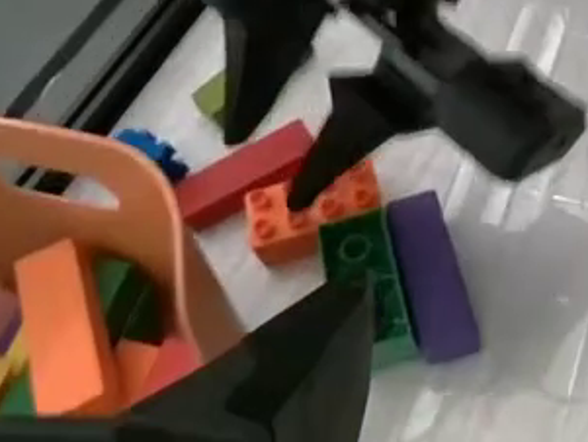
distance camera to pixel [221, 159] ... 34 cm
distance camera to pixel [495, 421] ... 25 cm
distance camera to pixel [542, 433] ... 24 cm
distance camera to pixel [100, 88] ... 41 cm
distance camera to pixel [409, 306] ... 27 cm
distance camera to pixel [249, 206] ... 31 cm
